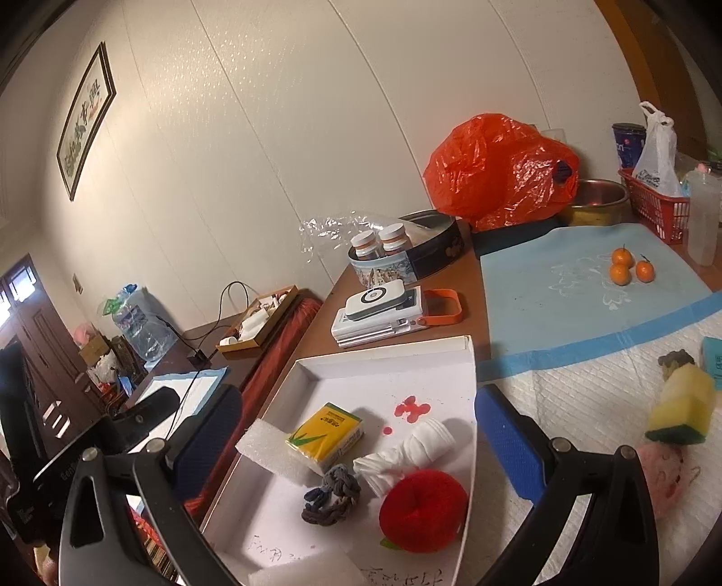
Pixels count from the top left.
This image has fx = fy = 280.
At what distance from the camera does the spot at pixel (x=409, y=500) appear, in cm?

16.2 centimeters.

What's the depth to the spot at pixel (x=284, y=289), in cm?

97.1 centimeters.

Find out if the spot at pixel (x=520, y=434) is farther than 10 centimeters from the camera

No.

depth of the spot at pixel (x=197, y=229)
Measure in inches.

37.0 inches.

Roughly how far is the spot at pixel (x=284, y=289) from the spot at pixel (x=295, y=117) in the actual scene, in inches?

22.9 inches.

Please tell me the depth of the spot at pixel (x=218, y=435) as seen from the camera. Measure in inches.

3.2 inches.

